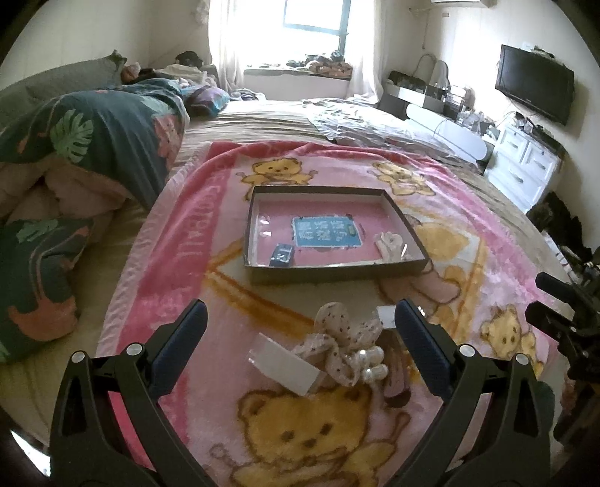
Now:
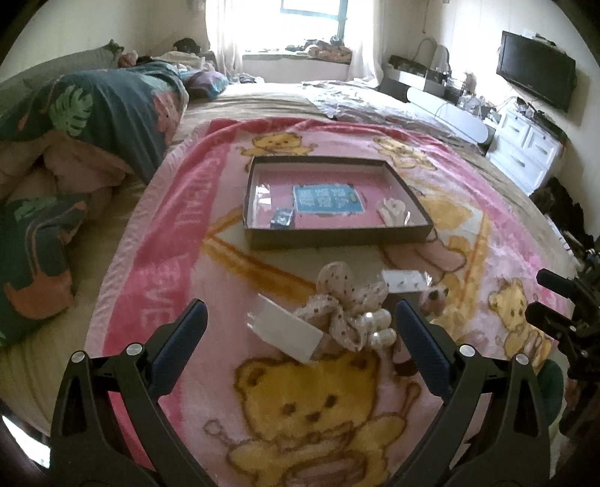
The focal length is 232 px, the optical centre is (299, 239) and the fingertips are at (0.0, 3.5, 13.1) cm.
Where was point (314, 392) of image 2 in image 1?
[311, 420]
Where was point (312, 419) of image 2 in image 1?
[308, 444]
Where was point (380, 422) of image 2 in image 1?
[371, 448]
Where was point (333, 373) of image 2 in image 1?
[328, 404]
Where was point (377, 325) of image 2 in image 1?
[370, 361]
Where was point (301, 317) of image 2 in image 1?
[299, 355]
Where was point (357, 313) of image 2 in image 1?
[352, 350]
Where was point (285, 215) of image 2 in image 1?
[285, 252]
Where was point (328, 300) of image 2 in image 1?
[324, 339]
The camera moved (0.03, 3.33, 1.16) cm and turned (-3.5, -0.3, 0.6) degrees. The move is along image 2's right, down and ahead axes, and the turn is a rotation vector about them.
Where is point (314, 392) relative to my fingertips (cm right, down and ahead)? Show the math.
In image 1: (311, 420)
Lens distortion: too large to triangulate
Estimated depth ~ 19.2 cm
Right of the camera ~ 1.5 cm
Down from the camera ~ 15.1 cm
From the fingertips = (right, down, depth) - fingertips = (1.5, 15.1, 19.2) - (0.0, 3.5, 13.1) = (1.5, 11.6, 6.1) cm
Would closing now pinch that exact spot? no
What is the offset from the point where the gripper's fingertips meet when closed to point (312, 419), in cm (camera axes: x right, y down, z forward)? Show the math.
In image 1: (308, 444)
Lens distortion: too large to triangulate
Estimated depth ~ 17.1 cm
Right of the camera ~ 1.2 cm
Down from the camera ~ 17.2 cm
From the fingertips = (right, down, depth) - fingertips = (1.2, 17.2, 17.1) - (0.0, 3.5, 13.1) = (1.2, 13.7, 4.0) cm
Would closing now pinch that exact spot? no
